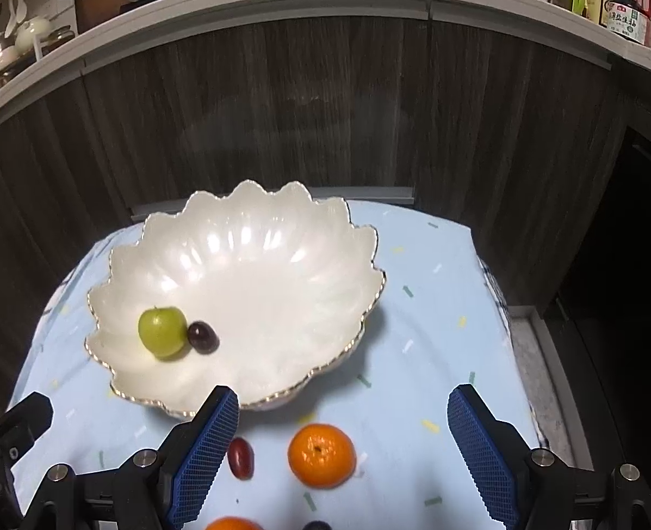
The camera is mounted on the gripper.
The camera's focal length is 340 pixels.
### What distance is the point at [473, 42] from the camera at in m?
0.394 m

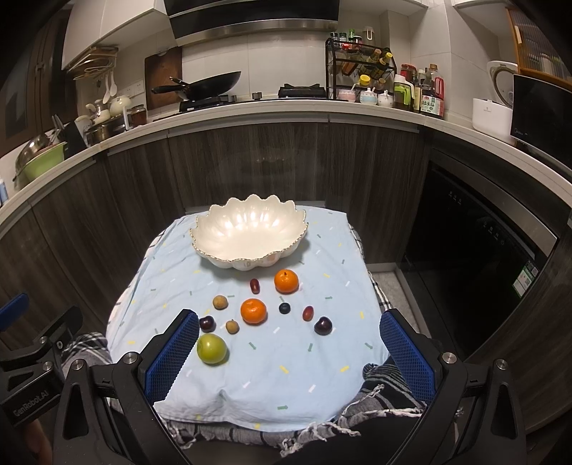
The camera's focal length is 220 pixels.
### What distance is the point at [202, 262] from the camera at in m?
0.497 m

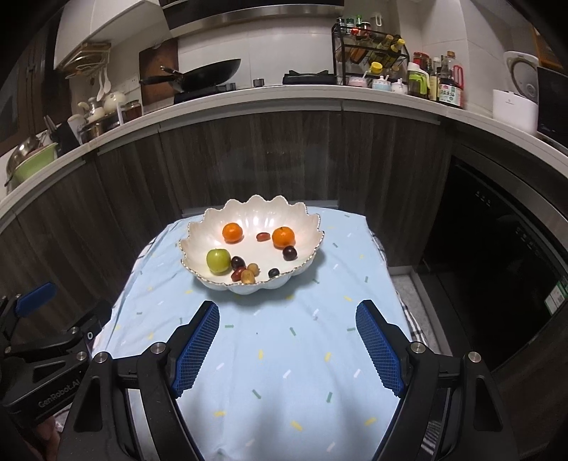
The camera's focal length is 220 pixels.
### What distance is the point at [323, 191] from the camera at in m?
0.708 m

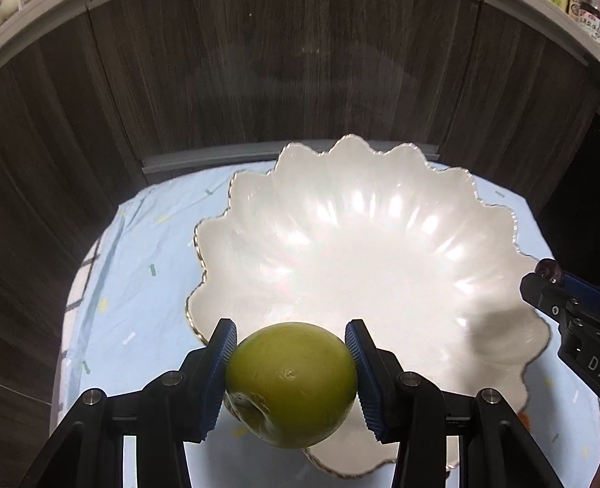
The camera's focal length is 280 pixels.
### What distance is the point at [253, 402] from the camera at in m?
0.074 m

